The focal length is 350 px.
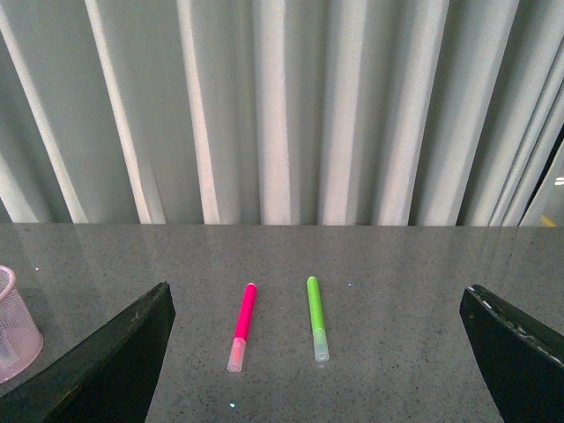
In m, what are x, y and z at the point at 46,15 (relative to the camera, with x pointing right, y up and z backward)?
(-0.343, 0.291, -0.505)

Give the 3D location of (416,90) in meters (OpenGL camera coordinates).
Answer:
(0.202, 0.189, -0.526)

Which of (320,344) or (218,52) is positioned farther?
(218,52)

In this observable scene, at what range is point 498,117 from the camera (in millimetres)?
564

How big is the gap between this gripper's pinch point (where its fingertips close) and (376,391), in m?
0.33

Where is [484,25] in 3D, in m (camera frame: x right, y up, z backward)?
(0.283, 0.267, -0.488)

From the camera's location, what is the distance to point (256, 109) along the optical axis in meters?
0.58

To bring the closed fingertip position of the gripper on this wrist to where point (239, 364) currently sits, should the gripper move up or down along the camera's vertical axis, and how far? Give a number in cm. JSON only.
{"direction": "down", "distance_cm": 14.4}

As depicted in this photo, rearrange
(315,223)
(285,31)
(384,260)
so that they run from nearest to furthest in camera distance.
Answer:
(285,31)
(384,260)
(315,223)

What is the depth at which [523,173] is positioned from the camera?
595 millimetres

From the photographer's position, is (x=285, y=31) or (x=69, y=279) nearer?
(x=285, y=31)

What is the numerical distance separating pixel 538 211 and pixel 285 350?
1.791 feet

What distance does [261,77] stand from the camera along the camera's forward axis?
0.54 m

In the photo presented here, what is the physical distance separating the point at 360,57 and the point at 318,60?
81 mm

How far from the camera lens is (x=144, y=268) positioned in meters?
0.56

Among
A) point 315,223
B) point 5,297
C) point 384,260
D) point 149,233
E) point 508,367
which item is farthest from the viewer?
point 315,223

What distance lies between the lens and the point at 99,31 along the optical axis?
0.48m

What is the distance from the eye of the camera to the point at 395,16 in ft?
1.69

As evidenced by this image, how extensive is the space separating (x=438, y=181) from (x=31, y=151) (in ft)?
2.44

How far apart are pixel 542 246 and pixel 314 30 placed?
0.53m

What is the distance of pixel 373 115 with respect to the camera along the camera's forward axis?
1.938ft

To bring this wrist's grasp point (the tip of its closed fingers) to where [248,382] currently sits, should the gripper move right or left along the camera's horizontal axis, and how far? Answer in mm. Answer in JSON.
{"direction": "left", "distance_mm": 44}

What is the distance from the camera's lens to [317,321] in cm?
44.2

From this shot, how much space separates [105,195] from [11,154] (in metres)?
0.17

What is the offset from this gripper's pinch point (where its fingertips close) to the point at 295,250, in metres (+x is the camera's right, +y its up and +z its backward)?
(0.014, -0.037, -0.500)

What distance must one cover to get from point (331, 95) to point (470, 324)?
0.52 meters

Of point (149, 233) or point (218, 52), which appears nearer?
point (218, 52)
